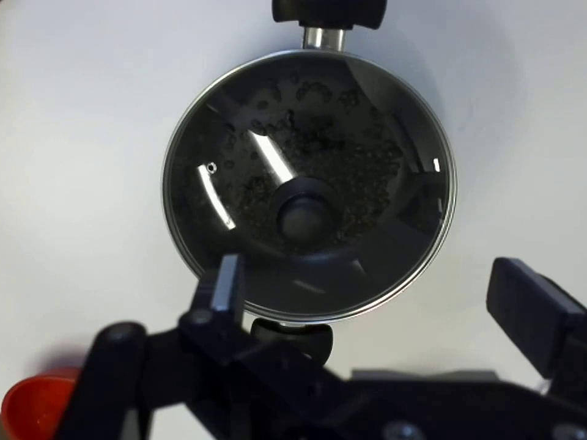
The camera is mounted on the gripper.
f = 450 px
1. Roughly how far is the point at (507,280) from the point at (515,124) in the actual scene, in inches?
14.9
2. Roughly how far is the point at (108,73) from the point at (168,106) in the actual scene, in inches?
2.6
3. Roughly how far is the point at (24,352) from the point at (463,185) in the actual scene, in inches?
24.4
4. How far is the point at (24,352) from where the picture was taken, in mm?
619
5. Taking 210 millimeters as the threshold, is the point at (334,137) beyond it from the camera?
Yes.
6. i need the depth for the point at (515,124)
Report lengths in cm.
47.3
